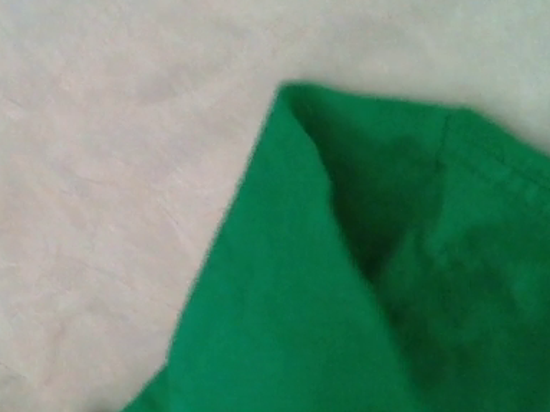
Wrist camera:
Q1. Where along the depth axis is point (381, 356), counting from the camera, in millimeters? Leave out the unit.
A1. 167

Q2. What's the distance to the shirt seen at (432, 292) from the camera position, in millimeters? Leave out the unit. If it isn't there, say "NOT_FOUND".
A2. 166

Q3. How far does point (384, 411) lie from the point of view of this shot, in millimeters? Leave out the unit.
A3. 169

